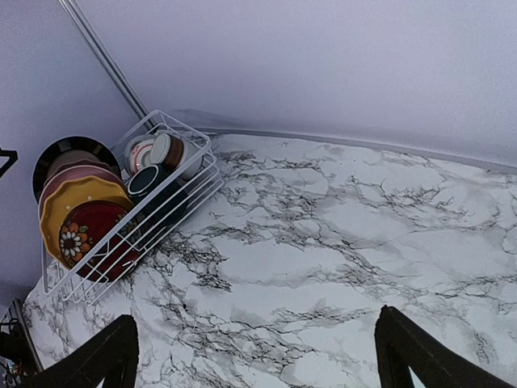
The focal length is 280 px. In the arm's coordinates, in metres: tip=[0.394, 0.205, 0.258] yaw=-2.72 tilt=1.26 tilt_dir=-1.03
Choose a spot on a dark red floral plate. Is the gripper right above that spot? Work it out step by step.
Dark red floral plate: pixel (89, 222)
Where the gripper would land: (329, 378)
Error right in the picture ≈ -0.355 m
Error up in the picture ≈ 0.235 m
Picture right, in the arm's axes = (cos(yaw), sin(yaw)) = (cos(-2.72), sin(-2.72)) = (-0.912, -0.409)
Picture up, in the arm's axes = (-sin(yaw), cos(yaw)) = (0.409, -0.912)
Move = error right × picture right + error up × picture up = -0.355 × (-0.912, -0.409) + 0.235 × (0.409, -0.912) = (0.420, -0.069) m
Target = tip + move = (0.394, 0.205) + (0.420, -0.069) = (0.814, 0.136) m
Distance to move = √(0.420² + (-0.069)²) = 0.426 m
Lined up (within 0.02 m)? 0.426 ≥ 0.02, so no
